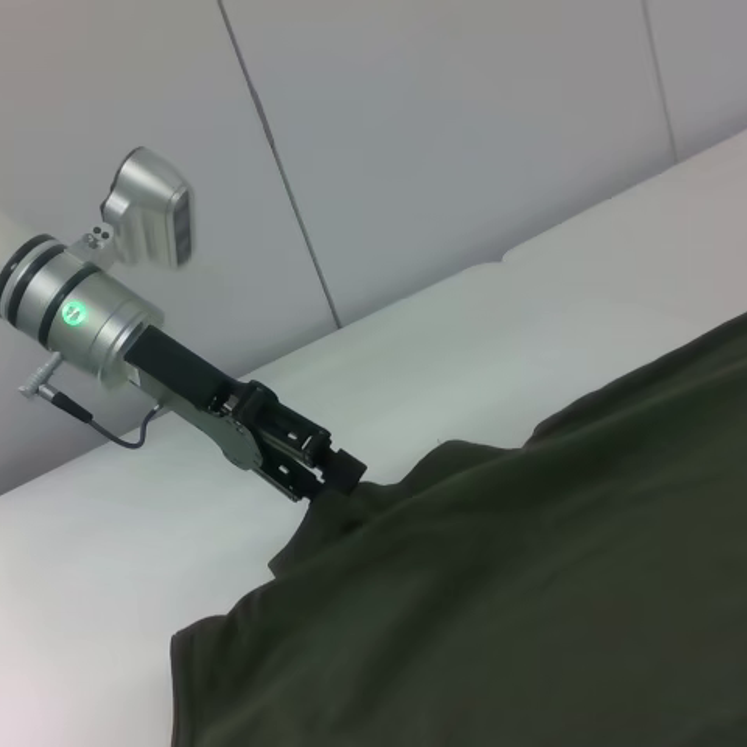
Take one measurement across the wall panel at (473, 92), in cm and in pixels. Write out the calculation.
True span ~ 37.6 cm
Edges: (284, 162), (649, 28)
Span in pixels = sqrt((649 - 284)**2 + (162 - 28)**2) = 389 px
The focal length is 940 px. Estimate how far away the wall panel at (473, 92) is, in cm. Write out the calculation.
Depth = focal length * true span / span in pixels = 940 * 37.6 / 389 = 90.9 cm
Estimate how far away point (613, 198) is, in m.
0.918
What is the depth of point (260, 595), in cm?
50.6
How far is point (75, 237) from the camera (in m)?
0.810
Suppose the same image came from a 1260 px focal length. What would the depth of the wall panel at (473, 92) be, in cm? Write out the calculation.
Depth = focal length * true span / span in pixels = 1260 * 37.6 / 389 = 121.8 cm
